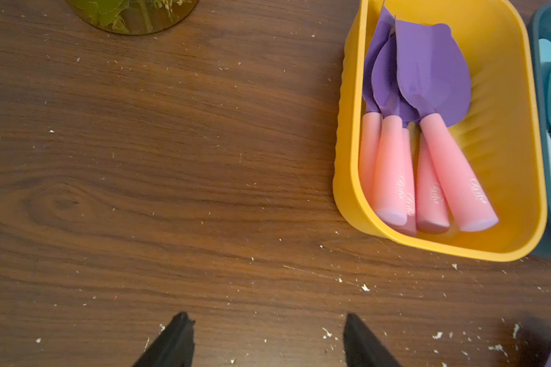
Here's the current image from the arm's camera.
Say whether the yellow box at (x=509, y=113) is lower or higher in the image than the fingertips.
higher

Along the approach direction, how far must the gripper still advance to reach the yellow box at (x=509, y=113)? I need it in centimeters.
16.6 centimeters

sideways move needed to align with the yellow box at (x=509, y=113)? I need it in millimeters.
234 millimeters to the right

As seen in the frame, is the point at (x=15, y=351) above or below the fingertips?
below

